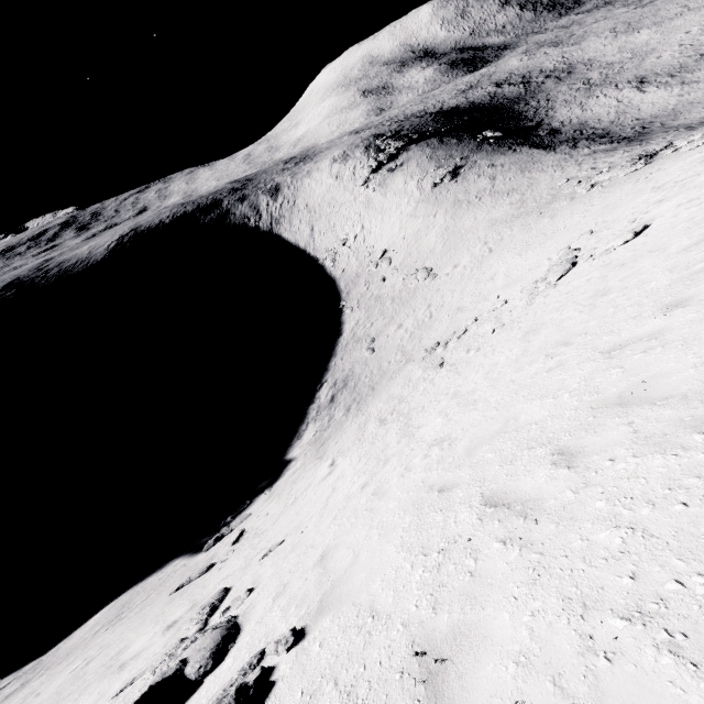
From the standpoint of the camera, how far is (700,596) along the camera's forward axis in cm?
224

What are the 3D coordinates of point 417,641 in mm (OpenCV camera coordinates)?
(685, 3032, 3682)

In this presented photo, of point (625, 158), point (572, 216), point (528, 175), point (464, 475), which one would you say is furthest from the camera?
point (528, 175)

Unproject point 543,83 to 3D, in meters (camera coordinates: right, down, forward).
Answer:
(36.09, -50.57, 66.19)

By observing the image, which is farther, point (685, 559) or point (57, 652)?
point (57, 652)

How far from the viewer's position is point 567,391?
6.65m

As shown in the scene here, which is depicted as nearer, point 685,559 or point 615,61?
point 685,559

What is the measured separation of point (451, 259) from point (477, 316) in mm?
15101

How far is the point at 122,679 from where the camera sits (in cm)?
895

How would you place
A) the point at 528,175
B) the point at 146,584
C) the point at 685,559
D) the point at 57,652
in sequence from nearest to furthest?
the point at 685,559, the point at 57,652, the point at 146,584, the point at 528,175

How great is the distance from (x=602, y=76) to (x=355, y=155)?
42.2 metres

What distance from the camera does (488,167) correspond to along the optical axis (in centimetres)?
4484

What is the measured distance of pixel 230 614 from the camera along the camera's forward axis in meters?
8.77

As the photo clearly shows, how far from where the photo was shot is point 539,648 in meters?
2.69

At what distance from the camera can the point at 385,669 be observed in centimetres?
362

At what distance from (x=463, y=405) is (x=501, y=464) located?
594 centimetres

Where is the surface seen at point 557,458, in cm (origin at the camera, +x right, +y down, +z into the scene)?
(283, 146, 486)

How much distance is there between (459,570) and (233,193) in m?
80.7

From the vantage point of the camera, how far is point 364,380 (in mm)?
28703

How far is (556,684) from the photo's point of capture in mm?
2387

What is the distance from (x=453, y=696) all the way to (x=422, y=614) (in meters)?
1.18

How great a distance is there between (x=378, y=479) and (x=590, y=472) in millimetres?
7753

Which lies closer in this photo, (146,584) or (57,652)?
(57,652)
